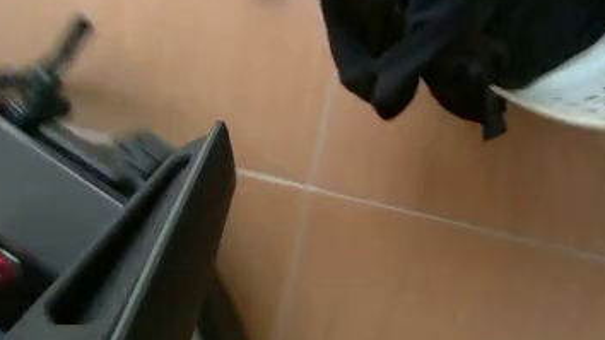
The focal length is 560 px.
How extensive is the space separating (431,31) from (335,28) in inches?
4.68

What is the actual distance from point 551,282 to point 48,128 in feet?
2.035

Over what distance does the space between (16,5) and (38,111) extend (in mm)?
320

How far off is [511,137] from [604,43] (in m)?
0.160

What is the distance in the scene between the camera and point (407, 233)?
739 mm

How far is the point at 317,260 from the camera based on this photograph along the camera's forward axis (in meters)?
0.773

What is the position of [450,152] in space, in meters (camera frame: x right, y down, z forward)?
(0.196, -0.023, 0.712)

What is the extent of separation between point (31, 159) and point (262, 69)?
1.007 ft

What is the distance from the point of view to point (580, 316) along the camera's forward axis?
0.695m

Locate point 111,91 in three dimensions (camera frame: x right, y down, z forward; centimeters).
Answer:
(-25.6, -10.9, 82.0)

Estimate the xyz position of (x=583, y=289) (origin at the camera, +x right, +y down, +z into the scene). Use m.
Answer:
(0.374, 0.160, 0.690)

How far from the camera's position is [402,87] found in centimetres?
39.2

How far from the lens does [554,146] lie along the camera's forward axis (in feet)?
2.221

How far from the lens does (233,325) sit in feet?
2.660

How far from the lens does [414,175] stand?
0.729 meters

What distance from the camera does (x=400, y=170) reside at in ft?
2.404

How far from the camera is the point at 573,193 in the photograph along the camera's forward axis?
2.227 feet

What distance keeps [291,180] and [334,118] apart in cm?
10.3
